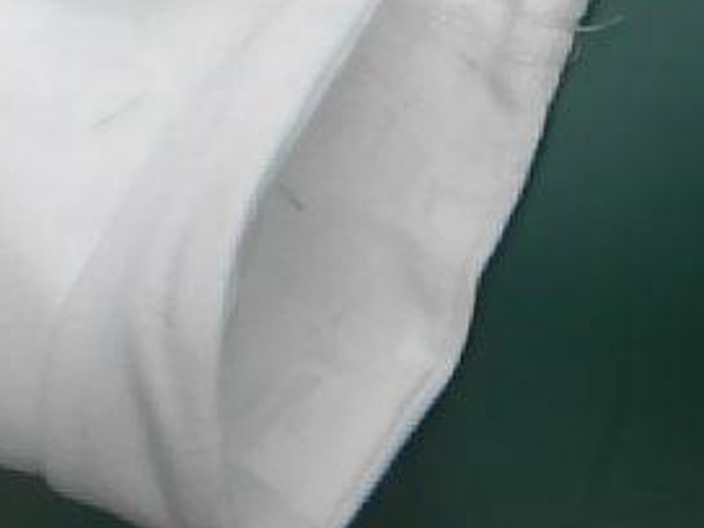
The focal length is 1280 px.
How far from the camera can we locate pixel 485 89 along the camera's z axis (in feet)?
0.642

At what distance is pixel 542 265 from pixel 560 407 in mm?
22

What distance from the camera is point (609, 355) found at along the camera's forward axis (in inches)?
7.83

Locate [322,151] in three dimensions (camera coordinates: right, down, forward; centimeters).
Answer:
(-0.5, -1.8, 20.2)

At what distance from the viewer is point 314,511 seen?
20.2 centimetres

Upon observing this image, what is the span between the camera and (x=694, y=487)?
197 mm

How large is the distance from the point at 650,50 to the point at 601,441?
60mm

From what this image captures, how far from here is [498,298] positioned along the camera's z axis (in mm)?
202

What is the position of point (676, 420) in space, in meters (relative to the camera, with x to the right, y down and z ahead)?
(0.048, 0.023, 0.197)

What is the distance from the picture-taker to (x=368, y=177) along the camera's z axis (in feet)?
0.660

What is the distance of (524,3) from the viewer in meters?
0.191

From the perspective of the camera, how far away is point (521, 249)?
7.89 inches

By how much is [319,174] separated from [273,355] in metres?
0.029

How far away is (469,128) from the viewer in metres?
0.197

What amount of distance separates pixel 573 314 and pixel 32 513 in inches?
4.08

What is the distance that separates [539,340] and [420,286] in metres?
0.020

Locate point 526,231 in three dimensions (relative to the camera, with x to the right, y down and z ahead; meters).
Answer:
(0.027, -0.005, 0.200)
